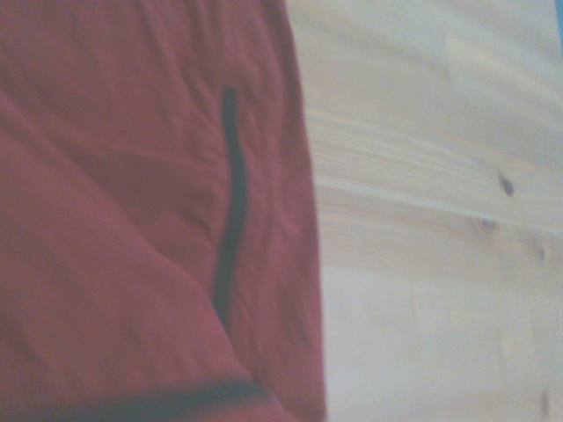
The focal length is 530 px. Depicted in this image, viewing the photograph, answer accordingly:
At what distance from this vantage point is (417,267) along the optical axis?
33.8cm

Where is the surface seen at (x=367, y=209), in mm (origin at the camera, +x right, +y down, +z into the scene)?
(54, -5, 322)

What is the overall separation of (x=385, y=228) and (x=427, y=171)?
0.06 metres

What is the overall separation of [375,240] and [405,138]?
0.08 m

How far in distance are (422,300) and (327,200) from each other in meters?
0.09

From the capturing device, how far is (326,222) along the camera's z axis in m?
0.30

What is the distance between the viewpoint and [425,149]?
0.37m

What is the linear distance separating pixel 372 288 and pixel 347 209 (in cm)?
4.9

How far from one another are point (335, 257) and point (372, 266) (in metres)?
0.03

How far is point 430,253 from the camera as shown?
1.141ft

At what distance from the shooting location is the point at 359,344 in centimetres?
29.7

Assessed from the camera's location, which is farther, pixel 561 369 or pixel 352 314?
pixel 561 369

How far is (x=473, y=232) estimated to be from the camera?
1.248ft

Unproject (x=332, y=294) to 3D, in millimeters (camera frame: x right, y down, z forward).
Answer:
(29, 42, 293)

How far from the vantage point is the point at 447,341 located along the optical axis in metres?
0.34

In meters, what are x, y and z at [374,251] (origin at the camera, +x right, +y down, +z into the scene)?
(0.057, 0.020, 0.319)

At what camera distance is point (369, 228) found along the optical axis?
320 mm

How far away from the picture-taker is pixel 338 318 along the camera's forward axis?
29.2 centimetres
